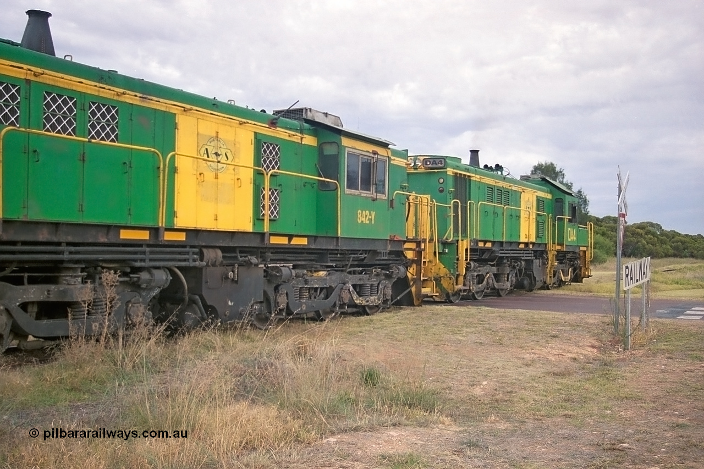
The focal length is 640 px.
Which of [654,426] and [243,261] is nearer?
[654,426]

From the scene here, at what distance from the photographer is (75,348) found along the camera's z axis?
7617 millimetres

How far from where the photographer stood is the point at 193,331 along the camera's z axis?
9961 mm

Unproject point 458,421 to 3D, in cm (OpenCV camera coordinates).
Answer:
(103, 180, 620)

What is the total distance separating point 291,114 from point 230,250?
3498 millimetres

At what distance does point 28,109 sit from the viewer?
810cm

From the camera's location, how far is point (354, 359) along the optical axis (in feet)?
27.6

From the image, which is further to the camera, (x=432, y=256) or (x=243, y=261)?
(x=432, y=256)

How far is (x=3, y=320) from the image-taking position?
7.69 metres

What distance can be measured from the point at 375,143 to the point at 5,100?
8.03m

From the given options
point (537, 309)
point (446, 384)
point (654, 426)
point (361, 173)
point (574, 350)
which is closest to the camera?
point (654, 426)

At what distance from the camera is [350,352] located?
916cm

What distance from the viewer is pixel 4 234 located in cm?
772

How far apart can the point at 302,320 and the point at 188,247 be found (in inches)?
155

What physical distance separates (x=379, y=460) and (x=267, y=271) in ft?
24.3

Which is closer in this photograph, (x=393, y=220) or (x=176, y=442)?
(x=176, y=442)

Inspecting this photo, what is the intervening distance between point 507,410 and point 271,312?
6.34 metres

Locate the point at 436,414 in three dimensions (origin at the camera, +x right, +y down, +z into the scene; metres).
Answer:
(0.82, 1.75, 6.24)

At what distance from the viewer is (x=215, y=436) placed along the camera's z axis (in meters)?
5.05

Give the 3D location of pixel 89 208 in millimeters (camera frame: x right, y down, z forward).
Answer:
(-3531, -348, 8648)

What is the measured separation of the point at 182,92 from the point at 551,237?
1925cm

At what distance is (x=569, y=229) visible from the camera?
2697cm

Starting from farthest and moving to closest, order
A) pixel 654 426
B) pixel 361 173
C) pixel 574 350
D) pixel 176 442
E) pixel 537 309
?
pixel 537 309, pixel 361 173, pixel 574 350, pixel 654 426, pixel 176 442
